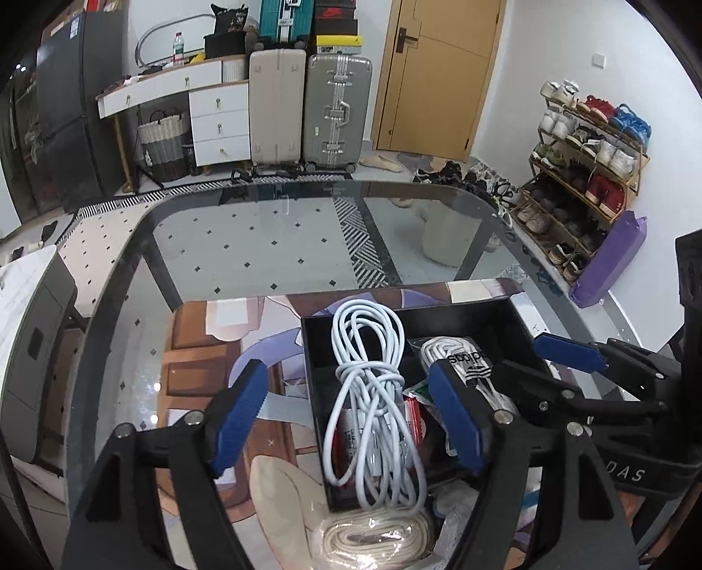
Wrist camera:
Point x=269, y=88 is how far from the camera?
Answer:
1063mm
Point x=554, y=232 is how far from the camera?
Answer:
1257mm
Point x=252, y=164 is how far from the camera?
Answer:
1419mm
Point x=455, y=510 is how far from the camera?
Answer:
127mm
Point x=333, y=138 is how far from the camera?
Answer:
1340mm
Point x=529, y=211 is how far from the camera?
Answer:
1377mm
